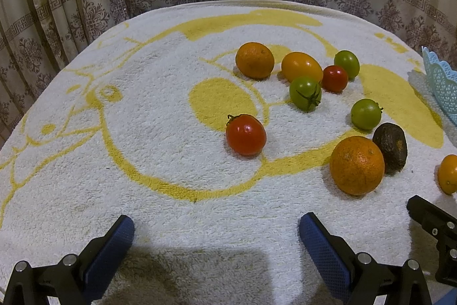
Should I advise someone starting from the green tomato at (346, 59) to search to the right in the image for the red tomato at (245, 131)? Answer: no
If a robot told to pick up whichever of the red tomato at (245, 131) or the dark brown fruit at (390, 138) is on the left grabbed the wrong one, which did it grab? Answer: the dark brown fruit
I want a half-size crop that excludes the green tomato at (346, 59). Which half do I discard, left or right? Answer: right
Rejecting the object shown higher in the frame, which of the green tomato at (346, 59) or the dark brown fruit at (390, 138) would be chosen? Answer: the dark brown fruit
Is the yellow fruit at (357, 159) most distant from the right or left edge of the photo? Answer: left
